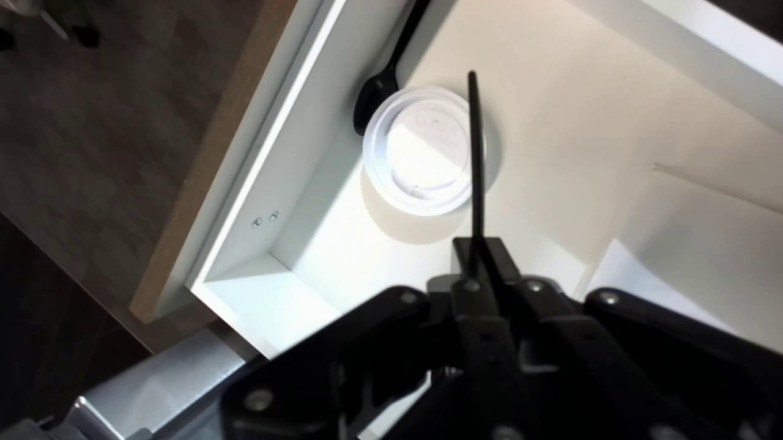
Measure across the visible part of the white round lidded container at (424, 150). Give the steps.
Physical size ≈ 9.2 cm
Edge pixels: (412, 88), (419, 215)
Size in pixels = √((419 − 412)² + (215 − 88)²) = 127 px
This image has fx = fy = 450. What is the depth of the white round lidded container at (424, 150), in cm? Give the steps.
Depth = focal length × physical size ÷ size in pixels = 450 × 9.2 ÷ 127 = 32.6 cm
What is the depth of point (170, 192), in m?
1.441
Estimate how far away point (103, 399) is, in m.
0.302
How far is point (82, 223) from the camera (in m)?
1.621
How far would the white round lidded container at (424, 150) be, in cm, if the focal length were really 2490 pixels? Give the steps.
Depth = focal length × physical size ÷ size in pixels = 2490 × 9.2 ÷ 127 = 180.4 cm
